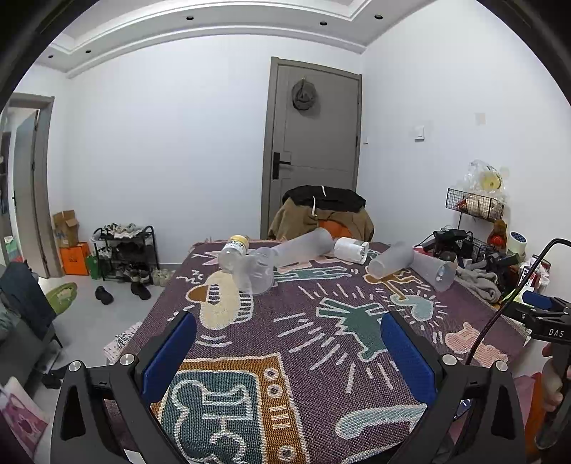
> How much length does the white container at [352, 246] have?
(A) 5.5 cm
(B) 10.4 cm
B
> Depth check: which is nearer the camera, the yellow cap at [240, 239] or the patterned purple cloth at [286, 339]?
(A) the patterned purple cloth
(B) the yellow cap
A
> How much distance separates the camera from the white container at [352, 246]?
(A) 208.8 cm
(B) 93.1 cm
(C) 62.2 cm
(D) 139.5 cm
C
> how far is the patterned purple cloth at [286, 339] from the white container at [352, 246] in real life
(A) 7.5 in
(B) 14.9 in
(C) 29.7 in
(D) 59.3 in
B
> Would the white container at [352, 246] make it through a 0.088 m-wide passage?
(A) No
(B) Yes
B
